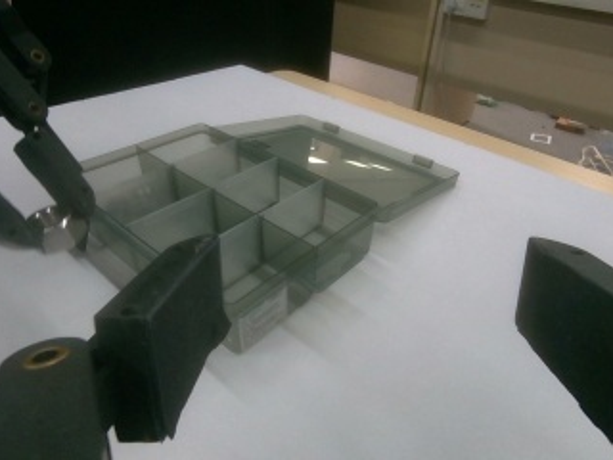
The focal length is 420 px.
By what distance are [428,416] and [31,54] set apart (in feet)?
0.787

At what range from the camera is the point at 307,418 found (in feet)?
0.660

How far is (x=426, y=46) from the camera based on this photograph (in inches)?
63.15

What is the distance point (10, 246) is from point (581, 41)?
162.9cm

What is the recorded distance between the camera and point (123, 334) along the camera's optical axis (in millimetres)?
65

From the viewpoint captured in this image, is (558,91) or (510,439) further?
(558,91)

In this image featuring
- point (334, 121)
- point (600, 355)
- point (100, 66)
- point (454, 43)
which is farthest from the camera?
point (454, 43)

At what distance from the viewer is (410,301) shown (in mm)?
264

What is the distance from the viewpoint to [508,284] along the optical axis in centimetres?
27.8

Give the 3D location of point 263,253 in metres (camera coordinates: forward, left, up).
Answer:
(0.283, 0.028, -0.016)

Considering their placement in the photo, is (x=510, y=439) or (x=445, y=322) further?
(x=445, y=322)

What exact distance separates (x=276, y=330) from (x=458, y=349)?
106mm

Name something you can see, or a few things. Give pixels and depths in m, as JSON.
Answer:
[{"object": "nut", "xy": [52, 229], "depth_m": 0.176}]

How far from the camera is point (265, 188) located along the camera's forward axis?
0.334 metres

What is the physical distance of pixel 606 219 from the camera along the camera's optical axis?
0.345 meters

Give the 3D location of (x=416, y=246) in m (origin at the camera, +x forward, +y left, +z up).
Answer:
(0.310, -0.083, -0.012)

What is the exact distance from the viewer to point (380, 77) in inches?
94.10

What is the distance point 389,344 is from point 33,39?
8.84 inches
